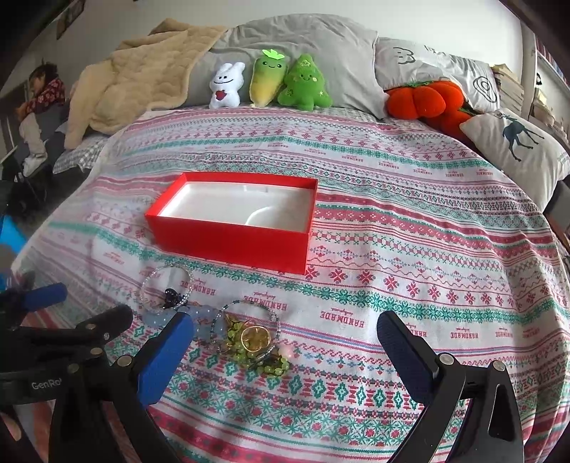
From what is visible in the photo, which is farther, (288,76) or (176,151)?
(288,76)

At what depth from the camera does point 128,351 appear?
146 millimetres

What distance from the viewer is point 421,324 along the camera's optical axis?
17.7 cm

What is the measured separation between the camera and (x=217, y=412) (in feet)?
0.403

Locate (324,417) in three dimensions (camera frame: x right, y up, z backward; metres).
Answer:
(0.027, -0.118, -0.121)

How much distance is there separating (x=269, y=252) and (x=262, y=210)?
54mm

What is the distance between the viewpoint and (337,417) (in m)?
0.123

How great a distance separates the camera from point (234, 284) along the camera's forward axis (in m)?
0.205

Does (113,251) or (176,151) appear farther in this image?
(176,151)

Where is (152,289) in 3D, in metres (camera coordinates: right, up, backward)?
(-0.143, -0.041, -0.203)

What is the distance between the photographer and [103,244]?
228mm

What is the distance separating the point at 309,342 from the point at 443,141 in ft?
1.512

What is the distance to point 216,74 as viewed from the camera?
1.745ft

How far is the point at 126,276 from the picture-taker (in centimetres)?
20.8

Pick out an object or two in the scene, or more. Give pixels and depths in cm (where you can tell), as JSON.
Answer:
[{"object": "beige blanket", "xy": [135, 86]}, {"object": "person sits", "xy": [36, 107]}, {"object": "orange pumpkin cushion", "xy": [424, 100], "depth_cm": 48.6}]

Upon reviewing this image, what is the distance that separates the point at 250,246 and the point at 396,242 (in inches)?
6.61

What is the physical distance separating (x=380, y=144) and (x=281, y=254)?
0.342m

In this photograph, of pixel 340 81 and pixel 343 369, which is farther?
pixel 340 81
